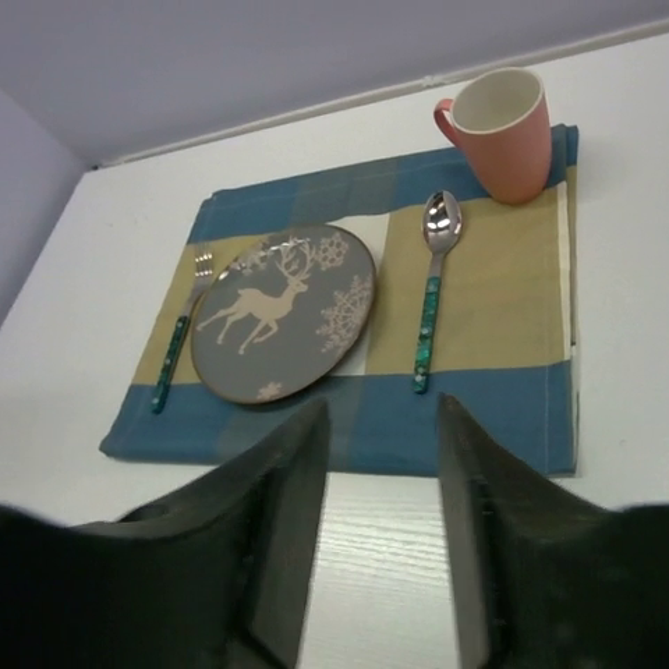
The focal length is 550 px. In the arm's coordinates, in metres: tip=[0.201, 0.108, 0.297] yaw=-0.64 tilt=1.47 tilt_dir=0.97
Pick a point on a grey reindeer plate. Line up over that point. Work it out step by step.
Grey reindeer plate: pixel (285, 310)
Where the gripper would land: (546, 583)
Offset right in the image ≈ -0.226 m
Offset up in the image ≈ 0.278 m
Image right, in the arm's axes = (cos(yaw), sin(yaw)) = (cos(-0.64), sin(-0.64)) = (0.802, -0.597)
Image up, in the arm's axes = (-sin(yaw), cos(yaw)) = (0.597, 0.802)
Move = offset right × image right + offset up × image up = -0.226 × (0.802, -0.597) + 0.278 × (0.597, 0.802) = (-0.015, 0.358) m
Target = tip + move = (0.201, 0.108) + (-0.015, 0.358) = (0.186, 0.466) m
Distance to move = √((-0.015)² + 0.358²) = 0.358 m
Lined up to begin with (within 0.02 m)? 0.358 ≥ 0.02, so no
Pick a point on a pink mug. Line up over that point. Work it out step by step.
Pink mug: pixel (496, 133)
Where the gripper would land: (546, 583)
Offset right in the image ≈ 0.026 m (as if seen from straight overhead; perspective puts the point's pixel left of the landing spot)
Offset up in the image ≈ 0.325 m
Image right, in the arm's axes = (cos(yaw), sin(yaw)) = (cos(-0.64), sin(-0.64)) = (0.802, -0.597)
Image up, in the arm's axes = (-sin(yaw), cos(yaw)) = (0.597, 0.802)
Move = offset right × image right + offset up × image up = 0.026 × (0.802, -0.597) + 0.325 × (0.597, 0.802) = (0.215, 0.245) m
Target = tip + move = (0.201, 0.108) + (0.215, 0.245) = (0.416, 0.353) m
Distance to move = √(0.215² + 0.245²) = 0.326 m
Lined up to begin with (within 0.02 m)? 0.326 ≥ 0.02, so no
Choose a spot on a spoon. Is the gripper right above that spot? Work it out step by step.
Spoon: pixel (443, 222)
Where the gripper would land: (546, 583)
Offset right in the image ≈ -0.046 m
Offset up in the image ≈ 0.326 m
Image right, in the arm's axes = (cos(yaw), sin(yaw)) = (cos(-0.64), sin(-0.64)) = (0.802, -0.597)
Image up, in the arm's axes = (-sin(yaw), cos(yaw)) = (0.597, 0.802)
Move = offset right × image right + offset up × image up = -0.046 × (0.802, -0.597) + 0.326 × (0.597, 0.802) = (0.158, 0.289) m
Target = tip + move = (0.201, 0.108) + (0.158, 0.289) = (0.359, 0.397) m
Distance to move = √(0.158² + 0.289²) = 0.329 m
Lined up (within 0.02 m)? 0.329 ≥ 0.02, so no
